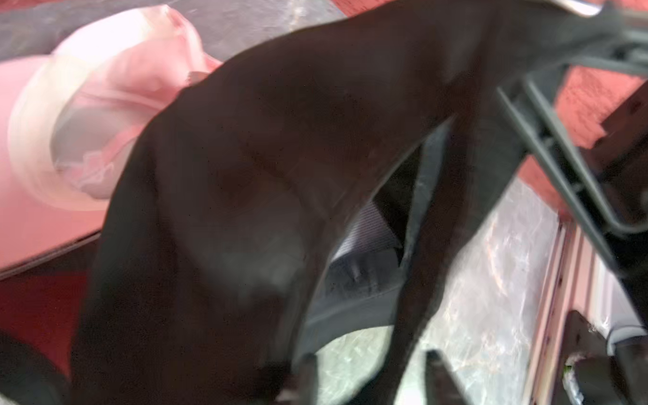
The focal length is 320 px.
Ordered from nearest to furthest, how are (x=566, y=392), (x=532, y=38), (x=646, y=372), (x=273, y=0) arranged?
(x=532, y=38)
(x=646, y=372)
(x=566, y=392)
(x=273, y=0)

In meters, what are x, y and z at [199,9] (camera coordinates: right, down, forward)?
(-0.174, -0.262, 0.482)

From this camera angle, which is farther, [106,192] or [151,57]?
[151,57]

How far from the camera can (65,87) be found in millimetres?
328

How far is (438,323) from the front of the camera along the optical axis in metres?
0.375

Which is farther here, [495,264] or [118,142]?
[495,264]

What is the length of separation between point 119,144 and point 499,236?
1.630 feet

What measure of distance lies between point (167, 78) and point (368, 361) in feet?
1.142

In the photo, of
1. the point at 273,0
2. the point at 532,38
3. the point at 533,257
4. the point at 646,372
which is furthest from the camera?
the point at 273,0

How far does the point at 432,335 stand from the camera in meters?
0.366

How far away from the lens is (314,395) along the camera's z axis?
8.8 cm

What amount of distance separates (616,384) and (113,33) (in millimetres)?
640

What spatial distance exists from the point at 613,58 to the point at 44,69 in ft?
1.334

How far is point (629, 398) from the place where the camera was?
0.304 meters

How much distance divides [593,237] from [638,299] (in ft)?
0.066

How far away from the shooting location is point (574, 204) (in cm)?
8.6

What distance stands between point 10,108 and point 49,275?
14.5 cm

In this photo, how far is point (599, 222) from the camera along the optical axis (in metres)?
0.088

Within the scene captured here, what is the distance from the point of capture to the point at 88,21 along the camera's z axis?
41.6 centimetres

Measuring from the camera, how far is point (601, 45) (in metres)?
0.065

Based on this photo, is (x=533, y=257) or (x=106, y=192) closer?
(x=106, y=192)

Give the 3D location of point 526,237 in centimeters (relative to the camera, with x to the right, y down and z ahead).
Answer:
(33.5, 5.5, 48.7)

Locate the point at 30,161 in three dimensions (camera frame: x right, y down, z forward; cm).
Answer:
(-24.8, -3.4, 31.5)
